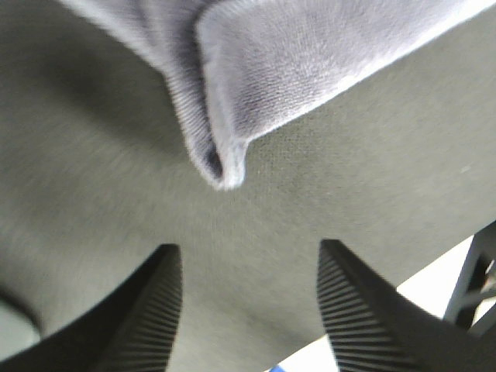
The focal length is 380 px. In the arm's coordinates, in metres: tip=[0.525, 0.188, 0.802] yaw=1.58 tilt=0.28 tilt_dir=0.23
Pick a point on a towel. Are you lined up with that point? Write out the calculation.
Towel: at (246, 66)
Going straight down, the gripper lands at: (236, 153)
Offset right in the image ~ 0.004 m
Offset up in the image ~ 0.038 m
Image right, in the arm's axes = (cos(yaw), sin(yaw)) = (cos(1.58), sin(1.58)) = (-0.009, 1.000)
Image up, in the arm's axes = (-sin(yaw), cos(yaw)) = (-1.000, -0.009)
Move = offset right * image right + offset up * image up = 0.004 * (-0.009, 1.000) + 0.038 * (-1.000, -0.009) = (-0.038, 0.004) m
Goal = tip + move = (0.525, 0.188) + (-0.038, 0.004) = (0.487, 0.192) m
Length of the move = sqrt((-0.038)**2 + 0.004**2) = 0.038 m
Lined up (within 0.02 m)? 0.038 >= 0.02, so no
